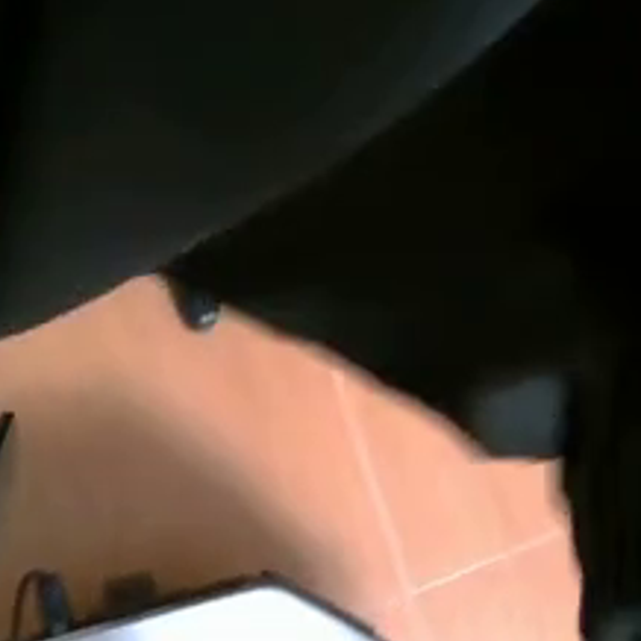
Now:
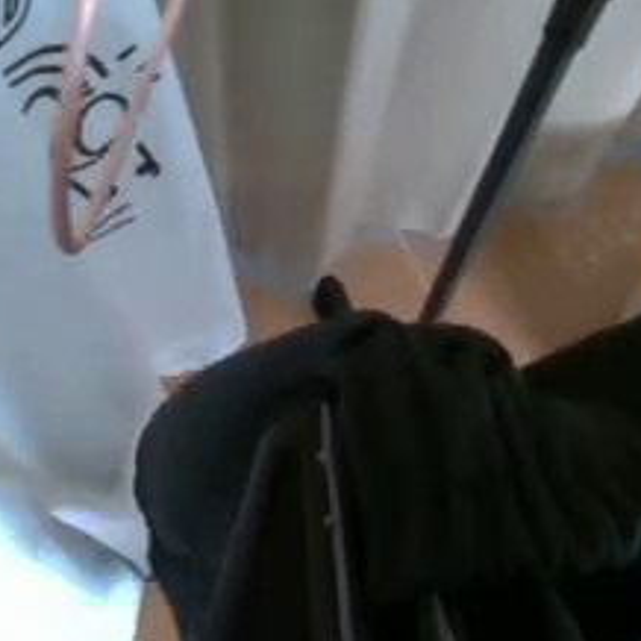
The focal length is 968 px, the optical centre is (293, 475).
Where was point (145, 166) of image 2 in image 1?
out of view
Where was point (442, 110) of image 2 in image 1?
out of view
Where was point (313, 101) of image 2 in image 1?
out of view
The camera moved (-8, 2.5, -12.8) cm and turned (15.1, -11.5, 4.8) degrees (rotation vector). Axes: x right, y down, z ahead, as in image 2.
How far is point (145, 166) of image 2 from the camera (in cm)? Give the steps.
Same point in image 1: out of view, so can't triangulate
Depth by eye ≈ 58.9 cm
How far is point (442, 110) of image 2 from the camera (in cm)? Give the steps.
Same point in image 1: out of view, so can't triangulate
Depth by eye ≈ 106.9 cm
